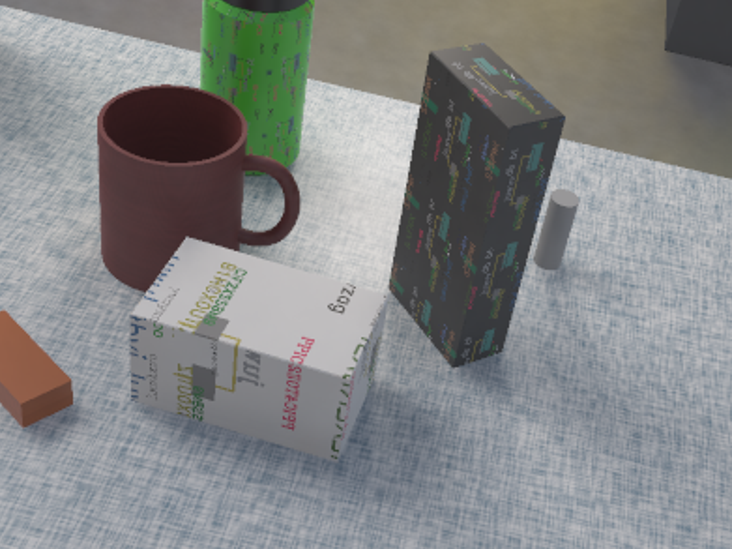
**Question:** Please determine how far apart the cylinder located at [556, 229] and the spot at [264, 27] are. Use inches. Answer in a sentence.
**Answer:** A straight line from the cylinder located at [556, 229] to the spot at [264, 27] would be 9.2 in long.

**Question:** Range to the jar located at [259, 44]? Use inches. Answer in a sentence.
**Answer:** The camera depth at the jar located at [259, 44] is 30.5 in.

**Question:** Depth-wise, the spot at [244, 349] or the cylinder located at [556, 229]: which comes first? Answer in a sentence.
**Answer:** Of the two, the spot at [244, 349] and the cylinder located at [556, 229], the one nearest the camera is the spot at [244, 349].

**Question:** Depth to the spot at [264, 27], please. Use inches. Answer in a sentence.
**Answer:** The camera sees the spot at [264, 27] at a depth of 30.2 in.

**Question:** Based on this photo, what's the distance between the jar located at [259, 44] and the box located at [472, 199]? Use inches. Answer in a sentence.
**Answer:** A string stretched from the jar located at [259, 44] to the box located at [472, 199] would measure 8.2 in.

**Question:** Seen from the camera, which is farther off, the spot at [309, 428] or the spot at [238, 68]? Answer in a sentence.
**Answer:** Of the two, the spot at [309, 428] and the spot at [238, 68], the farther is the spot at [238, 68].

**Question:** is the box located at [472, 199] further away than 40 in from cam
Return a boolean.
**Answer:** false

